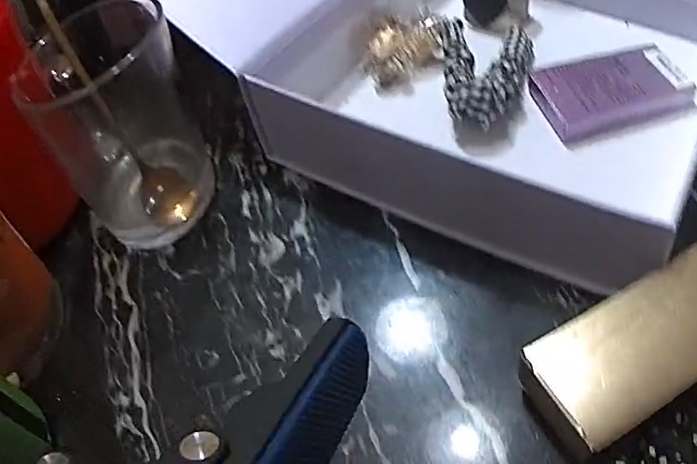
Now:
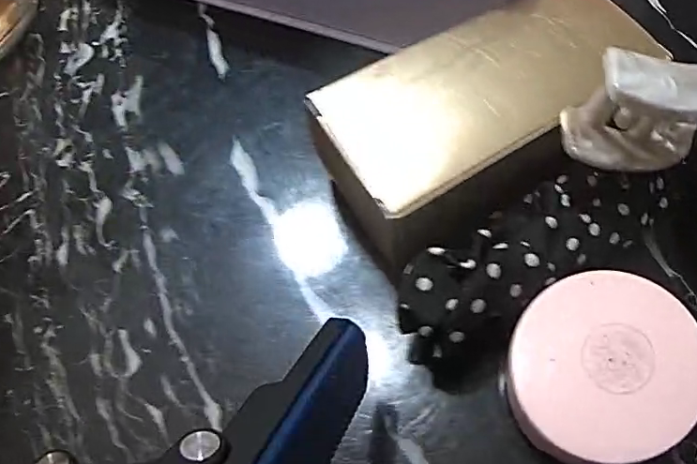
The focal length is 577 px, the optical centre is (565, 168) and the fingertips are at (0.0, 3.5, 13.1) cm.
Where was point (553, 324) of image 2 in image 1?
out of view
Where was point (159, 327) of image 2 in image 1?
out of view
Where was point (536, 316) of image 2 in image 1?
out of view
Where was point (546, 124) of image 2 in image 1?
out of view
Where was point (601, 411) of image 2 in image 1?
out of view
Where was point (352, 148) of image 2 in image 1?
[560, 394]
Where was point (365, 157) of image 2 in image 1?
[571, 403]
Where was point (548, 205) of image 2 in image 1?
[693, 426]
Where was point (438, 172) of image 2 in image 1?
[624, 415]
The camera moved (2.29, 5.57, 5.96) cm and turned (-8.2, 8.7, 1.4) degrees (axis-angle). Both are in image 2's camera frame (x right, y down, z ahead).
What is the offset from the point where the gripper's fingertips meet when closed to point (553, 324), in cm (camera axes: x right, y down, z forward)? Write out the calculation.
Match in image 1: out of view, so can't triangulate
Estimated depth ~ 13.3 cm
Right of the camera = (x - centre x) * depth / focal length = (553 - 565) * 13.3 / 577 = -0.3 cm
Down from the camera = (y - centre y) * depth / focal length = (324 - 168) * 13.3 / 577 = 3.6 cm
Offset = (right, down, depth) - fingertips = (-0.3, 3.6, 13.3) - (0.0, 3.5, 13.1) = (-0.3, 0.1, 0.2) cm
Between the fingers? yes
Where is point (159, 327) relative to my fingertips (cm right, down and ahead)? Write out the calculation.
Match in image 1: out of view, so can't triangulate
Estimated depth ~ 13.0 cm
Right of the camera ~ -11.6 cm
Down from the camera ~ 4.5 cm
Offset = (right, down, depth) - fingertips = (-11.6, 4.5, 13.0) - (0.0, 3.5, 13.1) = (-11.6, 1.0, -0.1) cm
Between the fingers? no
